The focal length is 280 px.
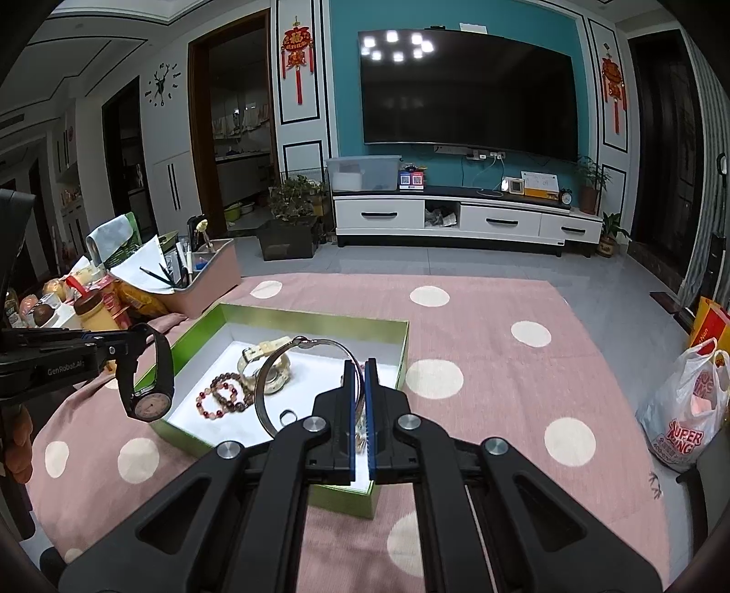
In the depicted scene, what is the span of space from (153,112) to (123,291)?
2.865 m

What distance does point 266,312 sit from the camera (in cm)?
35.9

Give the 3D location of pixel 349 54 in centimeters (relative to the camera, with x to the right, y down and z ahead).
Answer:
(-8.7, -175.0, 147.7)

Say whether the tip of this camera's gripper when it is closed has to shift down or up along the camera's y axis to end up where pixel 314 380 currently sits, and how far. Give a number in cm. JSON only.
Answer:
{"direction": "down", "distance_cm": 6.9}

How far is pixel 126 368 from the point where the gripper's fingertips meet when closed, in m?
0.180

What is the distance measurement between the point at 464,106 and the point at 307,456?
2.130 meters

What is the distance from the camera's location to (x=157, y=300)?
1.497 feet

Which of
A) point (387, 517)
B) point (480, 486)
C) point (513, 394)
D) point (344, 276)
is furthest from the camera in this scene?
point (344, 276)

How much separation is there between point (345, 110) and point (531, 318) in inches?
76.89

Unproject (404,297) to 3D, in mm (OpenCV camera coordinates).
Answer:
(76, 3, 500)

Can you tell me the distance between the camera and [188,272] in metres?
0.470

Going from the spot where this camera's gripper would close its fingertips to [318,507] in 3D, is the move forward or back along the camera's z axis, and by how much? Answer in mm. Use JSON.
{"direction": "forward", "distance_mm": 66}

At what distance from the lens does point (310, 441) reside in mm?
72

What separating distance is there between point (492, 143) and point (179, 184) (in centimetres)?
279.1

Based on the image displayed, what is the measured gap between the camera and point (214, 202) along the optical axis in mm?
2436

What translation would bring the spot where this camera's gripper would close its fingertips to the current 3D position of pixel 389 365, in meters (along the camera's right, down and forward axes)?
(0.035, 0.052, 0.222)

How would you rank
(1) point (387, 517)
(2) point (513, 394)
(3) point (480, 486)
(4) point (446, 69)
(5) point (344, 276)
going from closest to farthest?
(3) point (480, 486), (1) point (387, 517), (2) point (513, 394), (5) point (344, 276), (4) point (446, 69)

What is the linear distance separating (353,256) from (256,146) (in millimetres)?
2922

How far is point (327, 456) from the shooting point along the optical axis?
70 mm

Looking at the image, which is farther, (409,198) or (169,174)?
(169,174)

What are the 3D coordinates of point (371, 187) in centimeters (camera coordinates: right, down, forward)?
(6.5, -71.4, 175.0)

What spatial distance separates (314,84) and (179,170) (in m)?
1.541

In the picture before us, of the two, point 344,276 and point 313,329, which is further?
point 344,276

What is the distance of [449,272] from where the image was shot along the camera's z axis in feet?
5.123

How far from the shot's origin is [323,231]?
79.47 inches

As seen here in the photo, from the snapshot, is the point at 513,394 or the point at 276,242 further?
the point at 276,242

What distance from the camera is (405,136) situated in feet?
5.668
